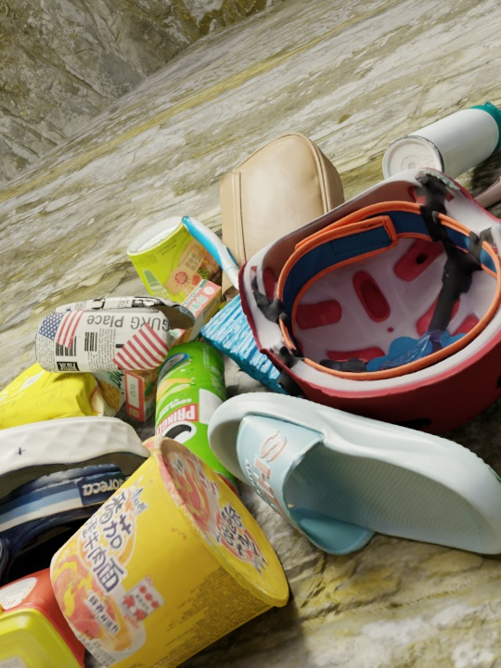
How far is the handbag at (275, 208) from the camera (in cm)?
95.4
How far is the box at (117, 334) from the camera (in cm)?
85.5
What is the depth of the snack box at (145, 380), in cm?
92.4
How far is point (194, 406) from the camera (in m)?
0.728
